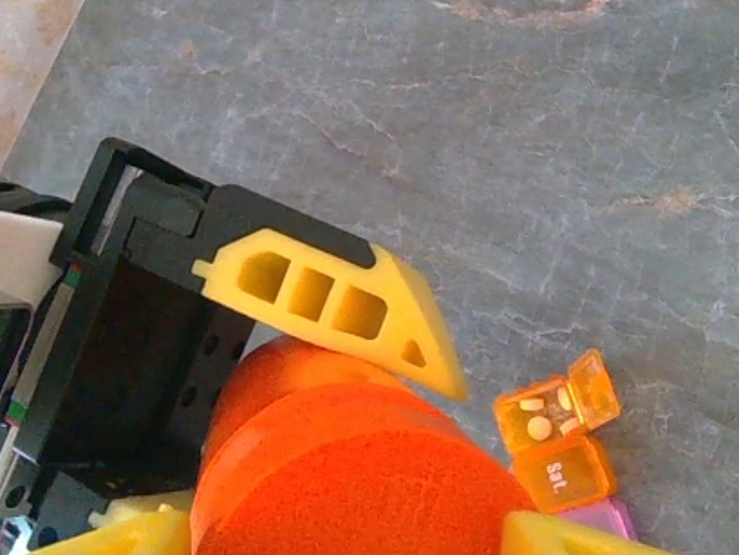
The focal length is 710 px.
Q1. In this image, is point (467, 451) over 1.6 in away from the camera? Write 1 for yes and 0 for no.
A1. 1

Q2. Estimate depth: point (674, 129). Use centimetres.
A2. 33.4

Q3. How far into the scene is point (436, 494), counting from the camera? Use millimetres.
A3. 90

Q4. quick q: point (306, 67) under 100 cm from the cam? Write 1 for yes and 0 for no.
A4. 1

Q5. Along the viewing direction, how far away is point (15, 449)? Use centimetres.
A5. 16.3

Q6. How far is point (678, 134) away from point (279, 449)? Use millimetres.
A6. 299

